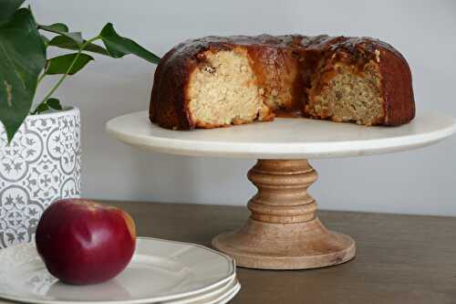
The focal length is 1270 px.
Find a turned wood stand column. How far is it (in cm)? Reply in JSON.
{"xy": [284, 222], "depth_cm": 117.9}
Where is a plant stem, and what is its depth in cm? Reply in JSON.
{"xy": [68, 69], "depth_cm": 124.6}
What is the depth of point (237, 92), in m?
1.255
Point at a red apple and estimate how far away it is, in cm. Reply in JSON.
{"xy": [85, 241], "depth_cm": 100.6}
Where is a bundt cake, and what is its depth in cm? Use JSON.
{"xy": [281, 82], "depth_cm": 128.8}
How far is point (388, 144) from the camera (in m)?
1.100
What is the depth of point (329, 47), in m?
1.247
